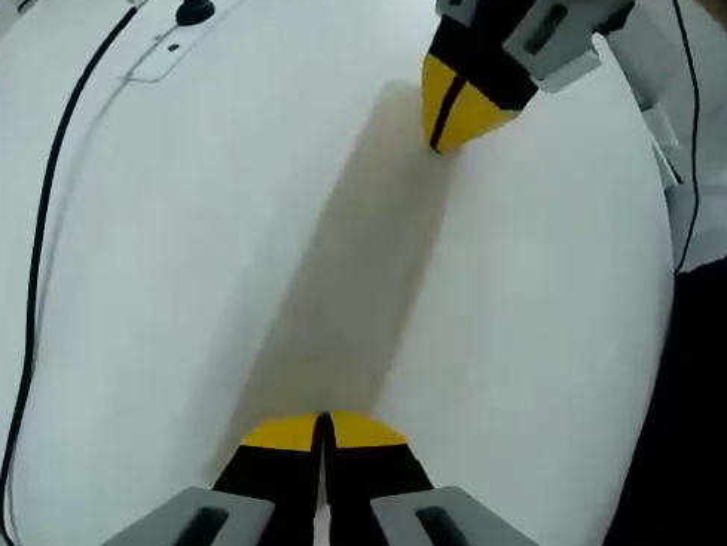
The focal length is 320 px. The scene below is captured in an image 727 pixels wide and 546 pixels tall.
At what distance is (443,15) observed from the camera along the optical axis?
10.2cm

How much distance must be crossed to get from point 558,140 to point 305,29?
23.8 centimetres

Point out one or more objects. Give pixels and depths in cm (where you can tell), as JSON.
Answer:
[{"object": "white bench", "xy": [198, 252], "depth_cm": 15.0}, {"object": "plug", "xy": [188, 9]}, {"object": "black cable", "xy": [43, 207]}]

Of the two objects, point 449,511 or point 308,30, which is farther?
point 308,30

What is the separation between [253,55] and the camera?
0.184m

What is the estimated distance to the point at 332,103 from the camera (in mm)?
185

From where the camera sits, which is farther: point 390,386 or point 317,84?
point 317,84

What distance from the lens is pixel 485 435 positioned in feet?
0.518

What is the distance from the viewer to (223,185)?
0.160 m

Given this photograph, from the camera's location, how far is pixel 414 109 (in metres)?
0.196

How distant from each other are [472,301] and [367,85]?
16.0 cm

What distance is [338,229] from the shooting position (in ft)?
0.547

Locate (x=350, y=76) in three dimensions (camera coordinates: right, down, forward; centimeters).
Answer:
(-0.7, -14.0, 19.3)

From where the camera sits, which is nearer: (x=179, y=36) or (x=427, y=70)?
(x=427, y=70)

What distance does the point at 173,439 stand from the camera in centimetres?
12.6

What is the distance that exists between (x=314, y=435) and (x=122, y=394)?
122 millimetres

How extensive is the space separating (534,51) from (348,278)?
0.453 feet

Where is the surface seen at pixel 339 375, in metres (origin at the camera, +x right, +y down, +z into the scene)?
(-0.011, 0.051, 0.151)
